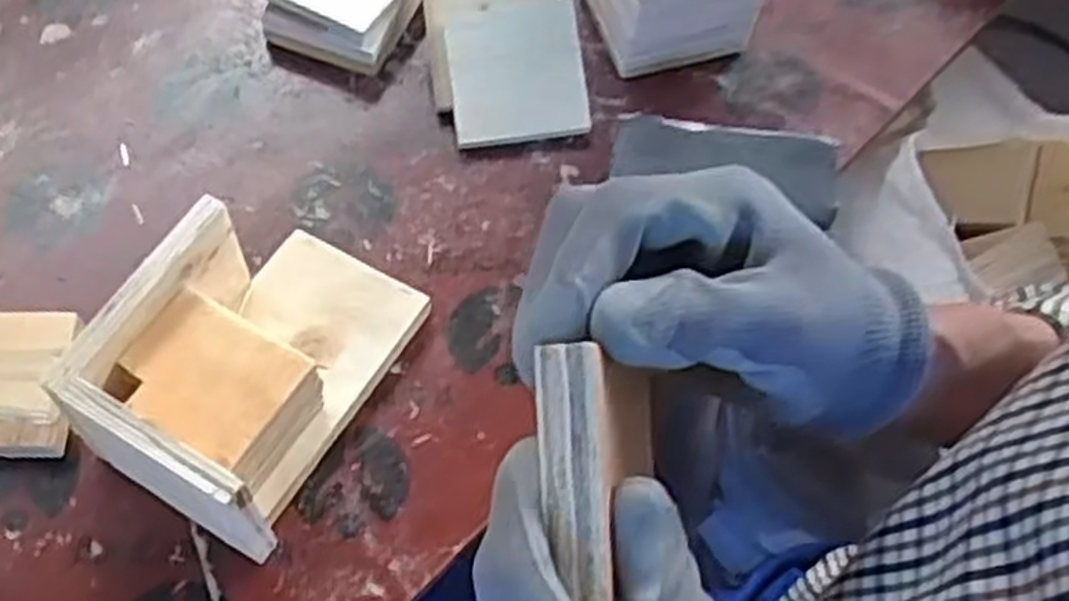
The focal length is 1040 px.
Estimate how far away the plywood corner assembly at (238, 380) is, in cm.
59.9
